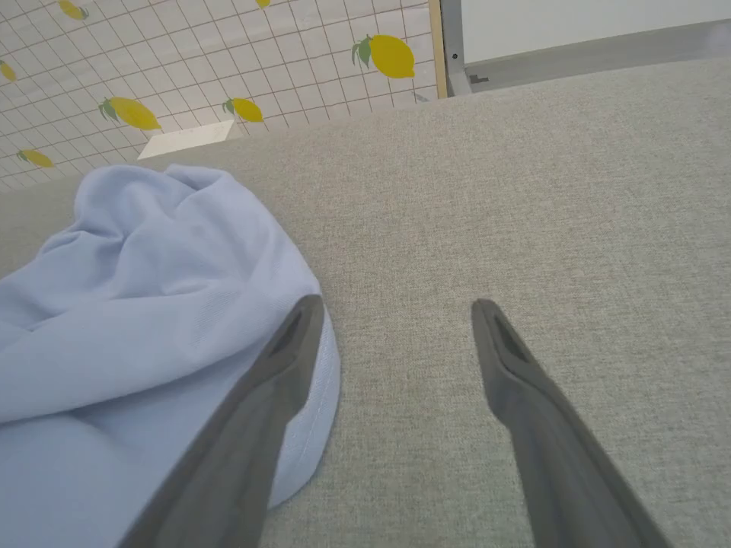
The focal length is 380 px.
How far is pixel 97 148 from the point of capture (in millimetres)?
936

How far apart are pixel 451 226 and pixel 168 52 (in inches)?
31.70

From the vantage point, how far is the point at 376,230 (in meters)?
0.221

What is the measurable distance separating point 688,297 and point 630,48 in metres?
1.007

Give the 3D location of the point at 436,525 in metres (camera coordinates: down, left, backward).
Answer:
(0.087, -0.025, -0.127)

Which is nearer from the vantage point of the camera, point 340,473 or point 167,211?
point 340,473

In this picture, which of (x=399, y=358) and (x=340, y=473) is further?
(x=399, y=358)

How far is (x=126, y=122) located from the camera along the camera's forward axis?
2.872 feet

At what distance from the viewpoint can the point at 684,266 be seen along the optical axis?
0.539ft

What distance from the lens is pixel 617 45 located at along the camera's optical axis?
838 millimetres

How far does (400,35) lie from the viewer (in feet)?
2.279

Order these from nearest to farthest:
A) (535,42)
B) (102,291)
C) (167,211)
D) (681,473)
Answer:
(681,473) < (102,291) < (167,211) < (535,42)

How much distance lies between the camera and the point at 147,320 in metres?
0.163

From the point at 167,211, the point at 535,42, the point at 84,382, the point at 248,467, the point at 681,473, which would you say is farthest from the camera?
the point at 535,42

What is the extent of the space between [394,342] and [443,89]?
73.9 centimetres

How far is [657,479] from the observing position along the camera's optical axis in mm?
120

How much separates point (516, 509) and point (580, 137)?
221 mm

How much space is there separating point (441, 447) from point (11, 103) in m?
1.175

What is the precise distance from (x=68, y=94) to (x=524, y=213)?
1.026 meters

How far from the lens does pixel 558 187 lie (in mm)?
209

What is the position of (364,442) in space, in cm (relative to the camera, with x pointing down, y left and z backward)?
(6.7, 0.0, -15.0)

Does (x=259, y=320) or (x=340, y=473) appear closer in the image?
(x=340, y=473)

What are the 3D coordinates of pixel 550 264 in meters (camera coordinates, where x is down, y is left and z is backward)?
(-0.005, -0.091, -0.179)
